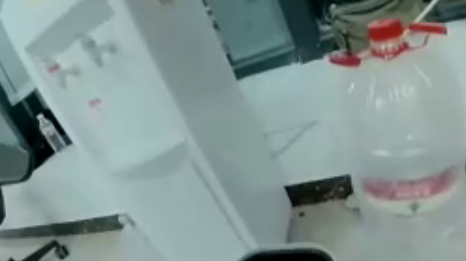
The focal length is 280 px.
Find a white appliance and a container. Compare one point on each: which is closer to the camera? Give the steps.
White appliance: at (111, 34), depth ≈ 41.8 cm
Container: at (401, 111), depth ≈ 46.4 cm
Depths: 41.8 < 46.4
Closer to the camera: white appliance
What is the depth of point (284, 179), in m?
0.88
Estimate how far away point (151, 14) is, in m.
0.42
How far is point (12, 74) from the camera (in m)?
1.25
